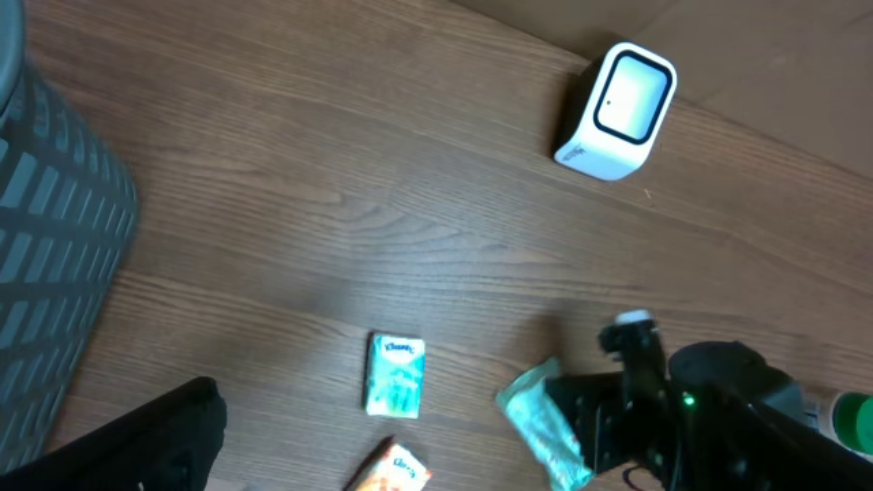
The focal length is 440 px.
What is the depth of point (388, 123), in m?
0.470
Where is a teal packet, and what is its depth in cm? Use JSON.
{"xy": [532, 411], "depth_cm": 47.0}
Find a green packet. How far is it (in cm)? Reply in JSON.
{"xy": [396, 367], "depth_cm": 41.8}
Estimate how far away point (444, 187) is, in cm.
47.9
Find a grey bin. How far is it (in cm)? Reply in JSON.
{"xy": [68, 191], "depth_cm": 25.9}
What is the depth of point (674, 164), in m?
0.561
